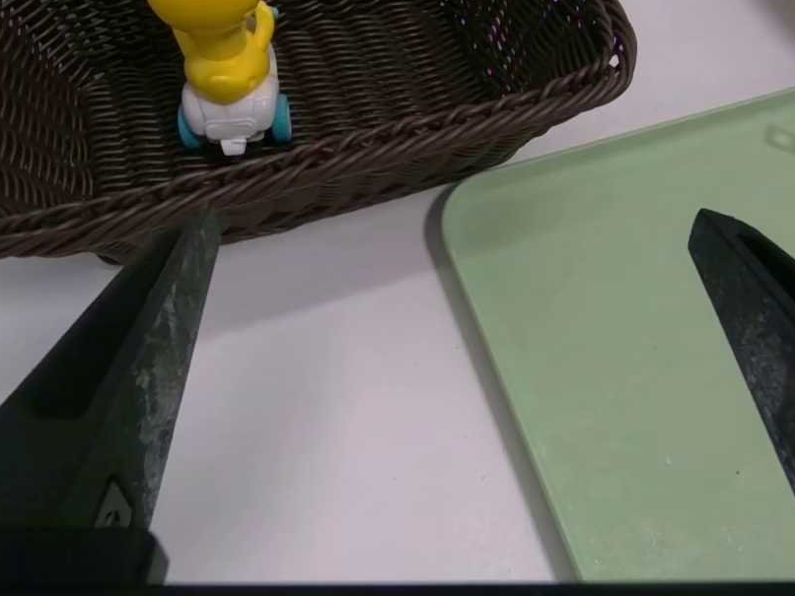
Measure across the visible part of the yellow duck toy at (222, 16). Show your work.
Real size ≈ 4.4 cm
Edge pixels: (173, 33), (264, 2)
Size in the image = sqrt((264 - 173)^2 + (33 - 2)^2) = 96 px
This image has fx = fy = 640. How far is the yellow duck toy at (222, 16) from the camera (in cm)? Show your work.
Depth = focal length * real size / size in the image = 640 * 4.4 / 96 = 29.3 cm
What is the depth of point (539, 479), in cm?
28.1
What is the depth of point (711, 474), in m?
0.28
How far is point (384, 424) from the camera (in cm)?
29.7
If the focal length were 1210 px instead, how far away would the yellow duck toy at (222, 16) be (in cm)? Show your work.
Depth = focal length * real size / size in the image = 1210 * 4.4 / 96 = 55.5 cm
